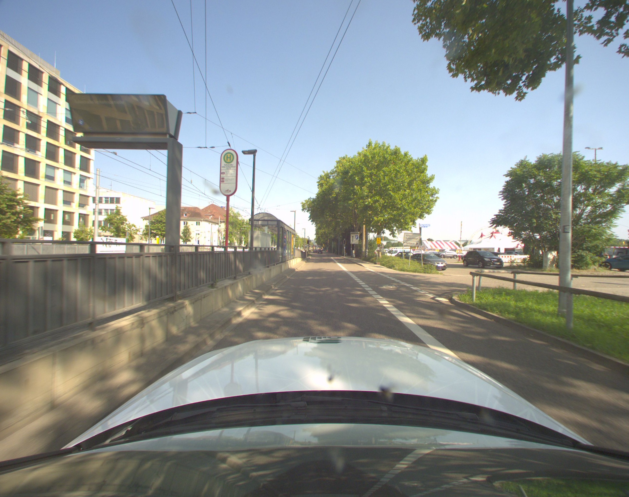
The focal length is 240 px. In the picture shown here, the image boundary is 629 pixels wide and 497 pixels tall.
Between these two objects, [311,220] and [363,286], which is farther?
[311,220]

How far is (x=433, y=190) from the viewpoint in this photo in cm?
2548

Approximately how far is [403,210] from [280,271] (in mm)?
12733

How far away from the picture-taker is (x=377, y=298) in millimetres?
6973

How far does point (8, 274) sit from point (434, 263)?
884 inches

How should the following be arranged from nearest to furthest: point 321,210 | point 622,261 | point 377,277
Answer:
point 377,277
point 622,261
point 321,210

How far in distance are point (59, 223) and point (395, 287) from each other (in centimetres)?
5974

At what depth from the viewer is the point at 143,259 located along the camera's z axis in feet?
56.9

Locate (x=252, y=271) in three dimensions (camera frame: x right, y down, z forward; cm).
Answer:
(-241, 87, 855)

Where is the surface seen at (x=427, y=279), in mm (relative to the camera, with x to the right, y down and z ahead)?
(5298, 1564, 11430)

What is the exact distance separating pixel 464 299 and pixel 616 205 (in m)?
22.6

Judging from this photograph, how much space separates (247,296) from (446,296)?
6.08 meters

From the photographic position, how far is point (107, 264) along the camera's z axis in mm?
14491

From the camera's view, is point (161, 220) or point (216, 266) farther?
point (161, 220)

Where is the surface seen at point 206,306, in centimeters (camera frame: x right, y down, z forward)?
(-230, 121, 482)

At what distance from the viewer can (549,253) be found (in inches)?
741

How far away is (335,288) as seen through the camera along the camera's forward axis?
338 inches

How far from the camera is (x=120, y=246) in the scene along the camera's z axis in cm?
1988

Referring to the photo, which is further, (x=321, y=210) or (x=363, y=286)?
(x=321, y=210)

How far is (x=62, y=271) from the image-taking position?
11.2 m

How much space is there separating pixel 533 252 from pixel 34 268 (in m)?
34.5

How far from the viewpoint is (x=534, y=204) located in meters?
19.4

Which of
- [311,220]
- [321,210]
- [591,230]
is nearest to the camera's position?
[591,230]
